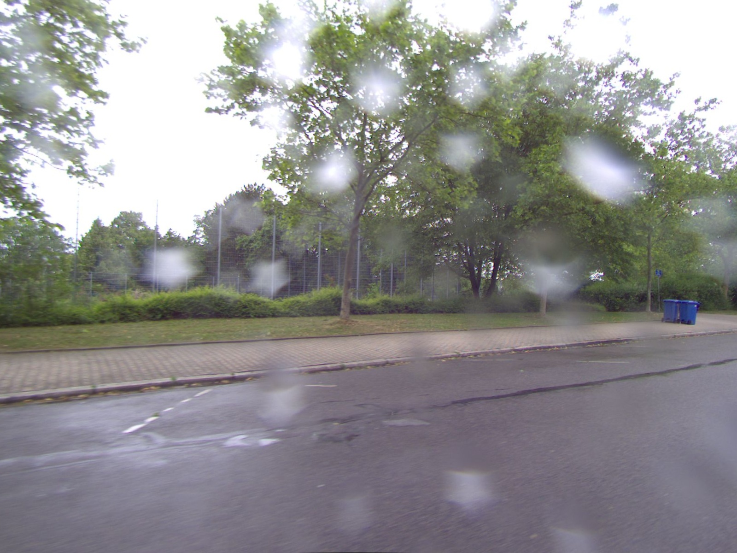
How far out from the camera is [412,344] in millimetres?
11379

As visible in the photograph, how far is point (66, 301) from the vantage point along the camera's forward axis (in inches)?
497

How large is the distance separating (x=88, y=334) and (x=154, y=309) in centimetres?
403

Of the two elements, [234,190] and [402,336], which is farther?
[234,190]

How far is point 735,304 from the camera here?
3416 centimetres

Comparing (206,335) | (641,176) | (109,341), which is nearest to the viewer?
(109,341)

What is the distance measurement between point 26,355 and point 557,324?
53.5ft

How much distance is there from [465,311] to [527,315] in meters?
2.61

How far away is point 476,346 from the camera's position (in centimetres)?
1136

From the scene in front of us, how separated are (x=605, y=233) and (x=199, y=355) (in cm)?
2220

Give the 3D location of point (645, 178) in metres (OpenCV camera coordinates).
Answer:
(11.18, -3.80, 18.64)

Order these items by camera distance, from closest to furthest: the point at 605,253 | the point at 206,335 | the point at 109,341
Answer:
the point at 109,341
the point at 206,335
the point at 605,253

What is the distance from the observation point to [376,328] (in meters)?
13.5

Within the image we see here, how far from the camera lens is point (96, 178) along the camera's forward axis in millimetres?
12964

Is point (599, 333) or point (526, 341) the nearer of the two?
point (526, 341)

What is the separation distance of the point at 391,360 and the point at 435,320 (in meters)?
6.75

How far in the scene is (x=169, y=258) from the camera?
43174 millimetres

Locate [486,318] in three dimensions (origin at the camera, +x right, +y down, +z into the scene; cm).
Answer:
(460, 157, 1779)

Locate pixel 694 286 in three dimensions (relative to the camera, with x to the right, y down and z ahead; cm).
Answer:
(2287, 66, 3245)

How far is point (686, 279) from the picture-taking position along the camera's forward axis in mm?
32081

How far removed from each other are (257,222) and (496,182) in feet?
108

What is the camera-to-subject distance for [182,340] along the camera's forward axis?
1026cm

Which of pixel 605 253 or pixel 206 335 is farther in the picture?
pixel 605 253
